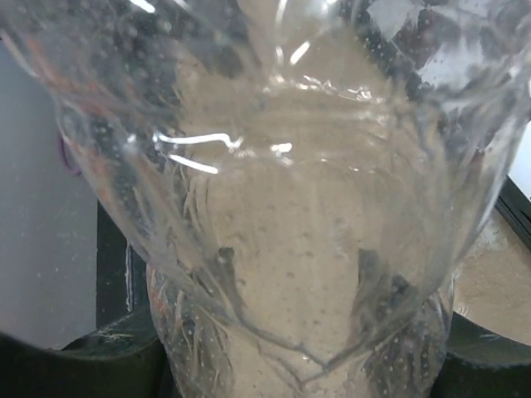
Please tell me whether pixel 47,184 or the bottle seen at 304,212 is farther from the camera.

pixel 47,184

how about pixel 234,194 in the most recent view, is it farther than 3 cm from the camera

Yep.

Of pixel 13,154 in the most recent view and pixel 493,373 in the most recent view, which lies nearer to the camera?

pixel 493,373 in the most recent view

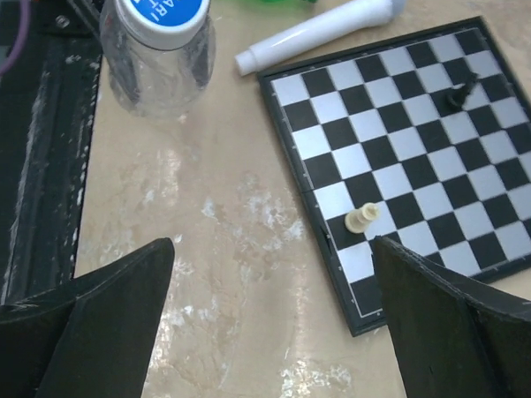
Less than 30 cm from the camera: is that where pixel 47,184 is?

Nope.

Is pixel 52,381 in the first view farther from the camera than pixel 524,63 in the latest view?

Nope.

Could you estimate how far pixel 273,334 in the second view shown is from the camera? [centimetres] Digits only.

36.1

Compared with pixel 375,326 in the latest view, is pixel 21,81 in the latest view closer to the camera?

Nope.

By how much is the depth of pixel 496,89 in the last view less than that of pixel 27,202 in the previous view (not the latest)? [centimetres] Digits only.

13.2

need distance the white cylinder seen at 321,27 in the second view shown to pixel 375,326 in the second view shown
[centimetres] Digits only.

35.1

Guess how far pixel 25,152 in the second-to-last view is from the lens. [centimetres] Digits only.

59.1

